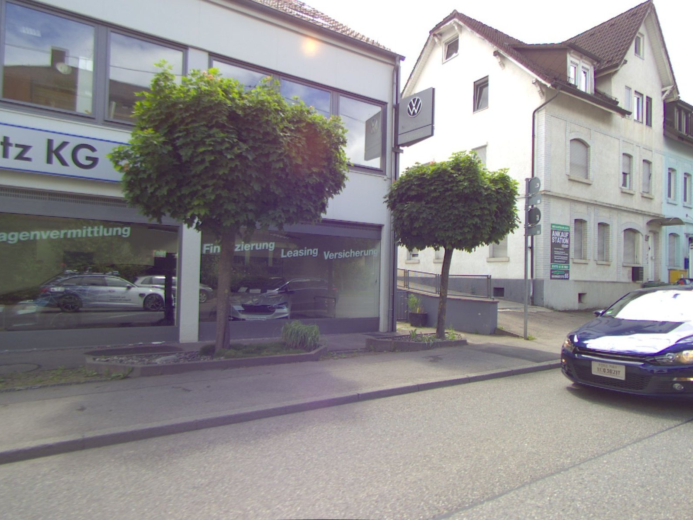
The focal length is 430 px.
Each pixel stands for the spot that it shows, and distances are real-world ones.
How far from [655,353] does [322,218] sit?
7.52 metres

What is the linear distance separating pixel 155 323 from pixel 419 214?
5.86m

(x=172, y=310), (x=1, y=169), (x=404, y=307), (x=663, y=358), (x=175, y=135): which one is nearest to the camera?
(x=663, y=358)

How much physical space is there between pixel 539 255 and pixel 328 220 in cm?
900

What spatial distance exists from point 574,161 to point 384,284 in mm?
10638

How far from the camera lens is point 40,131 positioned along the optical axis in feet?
24.2

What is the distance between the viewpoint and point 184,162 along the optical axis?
585 centimetres

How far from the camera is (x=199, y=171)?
5929 millimetres

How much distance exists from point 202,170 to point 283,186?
1.19 metres

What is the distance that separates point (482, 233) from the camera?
10077mm

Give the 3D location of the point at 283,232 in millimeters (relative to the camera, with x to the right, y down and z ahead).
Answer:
(-2621, -1072, 17379)

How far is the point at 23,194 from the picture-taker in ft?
24.7

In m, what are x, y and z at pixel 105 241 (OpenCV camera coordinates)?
(-7.74, -0.57, 13.36)

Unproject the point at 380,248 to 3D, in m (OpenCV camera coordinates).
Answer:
(0.93, -0.30, 11.83)

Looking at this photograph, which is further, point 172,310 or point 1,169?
point 172,310

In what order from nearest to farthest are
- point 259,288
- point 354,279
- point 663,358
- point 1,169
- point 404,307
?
point 663,358, point 1,169, point 259,288, point 354,279, point 404,307

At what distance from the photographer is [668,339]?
17.3 feet

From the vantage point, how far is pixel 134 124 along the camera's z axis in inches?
208

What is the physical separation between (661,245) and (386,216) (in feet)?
54.9

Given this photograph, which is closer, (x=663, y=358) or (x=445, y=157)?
(x=663, y=358)

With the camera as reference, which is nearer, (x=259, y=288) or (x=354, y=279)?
(x=259, y=288)

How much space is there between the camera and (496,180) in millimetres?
8931

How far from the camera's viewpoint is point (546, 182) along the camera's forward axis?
16.1 metres
